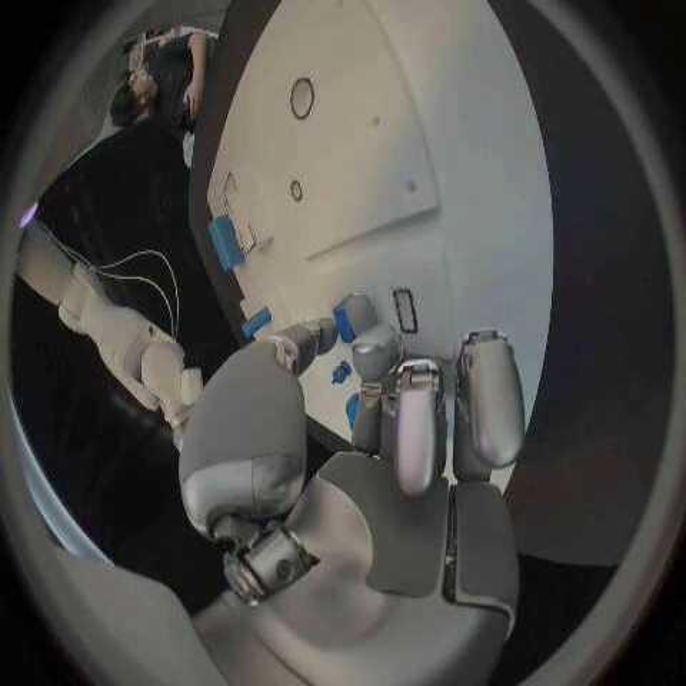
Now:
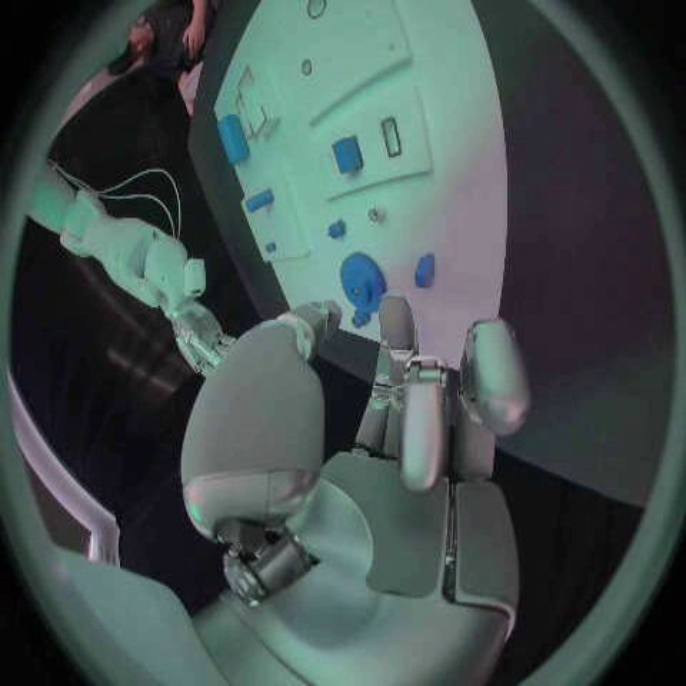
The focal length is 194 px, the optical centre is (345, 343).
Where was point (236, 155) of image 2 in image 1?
[230, 267]
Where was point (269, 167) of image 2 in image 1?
[265, 287]
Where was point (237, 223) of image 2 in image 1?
[239, 316]
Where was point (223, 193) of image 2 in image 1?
[223, 284]
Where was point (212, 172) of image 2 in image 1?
[211, 259]
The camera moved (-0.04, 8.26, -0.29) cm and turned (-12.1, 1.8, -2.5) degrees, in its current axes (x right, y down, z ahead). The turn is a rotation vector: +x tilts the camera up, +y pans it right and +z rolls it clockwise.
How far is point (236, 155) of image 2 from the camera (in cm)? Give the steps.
Match in image 1: (230, 267)
Lens distortion: too large to triangulate
Depth by eye ≈ 20.0 cm
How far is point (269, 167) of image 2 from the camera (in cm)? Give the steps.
Match in image 1: (265, 287)
Lens distortion: too large to triangulate
Depth by eye ≈ 20.8 cm
